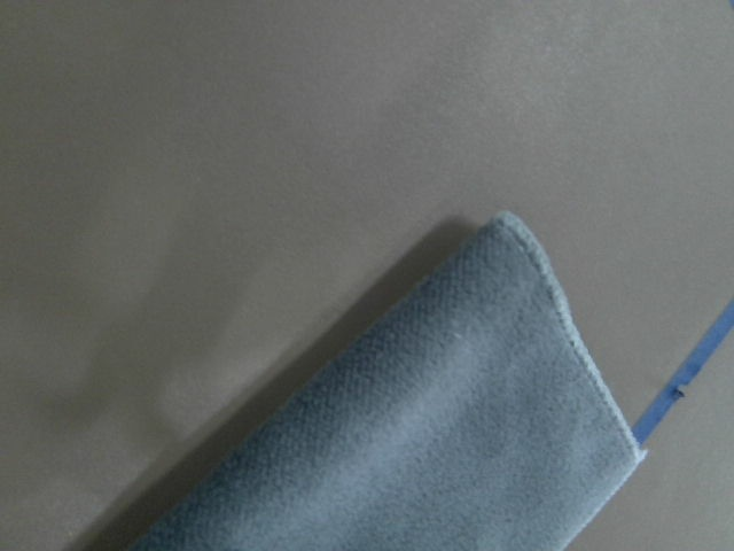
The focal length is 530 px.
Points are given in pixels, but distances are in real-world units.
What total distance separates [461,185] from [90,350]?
0.112 meters

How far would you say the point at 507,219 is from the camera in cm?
16.4

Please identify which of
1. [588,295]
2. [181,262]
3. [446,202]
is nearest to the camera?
[181,262]

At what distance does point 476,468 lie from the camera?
179 millimetres

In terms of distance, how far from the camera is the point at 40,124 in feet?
0.397

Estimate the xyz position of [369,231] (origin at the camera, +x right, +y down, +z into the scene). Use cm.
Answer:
(0.1, -1.3, 15.4)

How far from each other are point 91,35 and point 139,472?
112 millimetres

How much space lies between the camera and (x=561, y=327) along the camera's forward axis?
0.175 metres

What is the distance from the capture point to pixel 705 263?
0.663ft

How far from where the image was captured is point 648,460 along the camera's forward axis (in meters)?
0.215

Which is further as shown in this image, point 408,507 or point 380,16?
point 408,507

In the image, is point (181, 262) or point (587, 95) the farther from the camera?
point (587, 95)

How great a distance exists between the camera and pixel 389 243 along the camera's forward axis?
0.157m

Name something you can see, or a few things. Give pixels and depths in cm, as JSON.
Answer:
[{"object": "towel", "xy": [459, 449], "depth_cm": 17.4}]

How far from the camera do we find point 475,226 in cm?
16.5

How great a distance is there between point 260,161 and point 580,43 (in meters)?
0.105

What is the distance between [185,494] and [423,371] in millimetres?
77

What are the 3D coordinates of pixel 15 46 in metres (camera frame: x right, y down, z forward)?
(-0.077, -0.051, 0.116)
